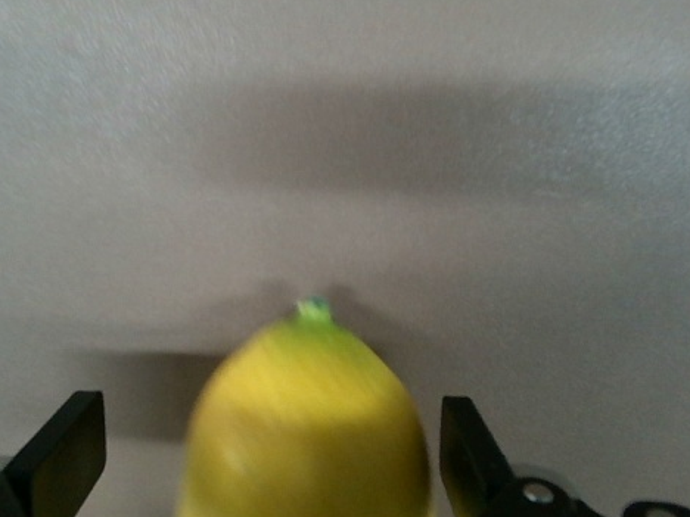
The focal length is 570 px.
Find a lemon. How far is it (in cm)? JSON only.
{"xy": [307, 445], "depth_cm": 12.5}
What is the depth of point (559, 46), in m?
0.15
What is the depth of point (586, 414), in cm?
17.3
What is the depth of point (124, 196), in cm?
16.0
